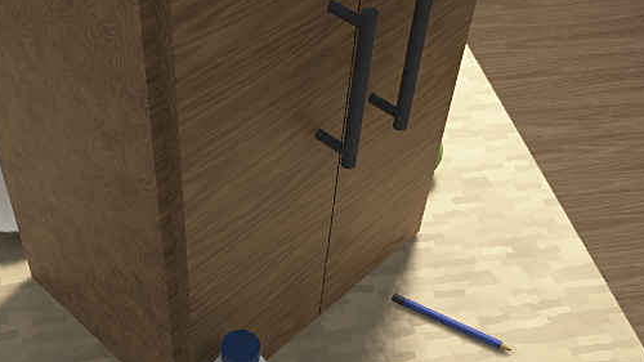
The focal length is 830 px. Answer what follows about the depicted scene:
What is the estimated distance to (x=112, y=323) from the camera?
0.704m

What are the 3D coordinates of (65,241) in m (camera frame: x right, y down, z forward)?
(-0.216, 0.051, 0.681)

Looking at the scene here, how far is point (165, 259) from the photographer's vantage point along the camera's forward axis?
0.561m

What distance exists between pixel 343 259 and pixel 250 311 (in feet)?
0.417

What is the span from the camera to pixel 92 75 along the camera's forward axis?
1.623 ft

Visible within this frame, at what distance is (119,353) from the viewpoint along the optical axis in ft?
2.407

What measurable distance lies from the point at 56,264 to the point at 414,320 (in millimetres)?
344

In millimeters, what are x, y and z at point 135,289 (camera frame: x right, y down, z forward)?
(-143, 83, 623)

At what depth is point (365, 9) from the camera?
1.683 ft

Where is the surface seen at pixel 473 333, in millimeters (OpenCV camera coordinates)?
(144, 145, 791)

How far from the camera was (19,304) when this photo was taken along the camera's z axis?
2.555 ft

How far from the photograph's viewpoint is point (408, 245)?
0.875 meters

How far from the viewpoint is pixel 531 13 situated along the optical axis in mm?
2610

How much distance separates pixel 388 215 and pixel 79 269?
0.293 m

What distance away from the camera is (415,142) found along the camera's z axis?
0.751 m
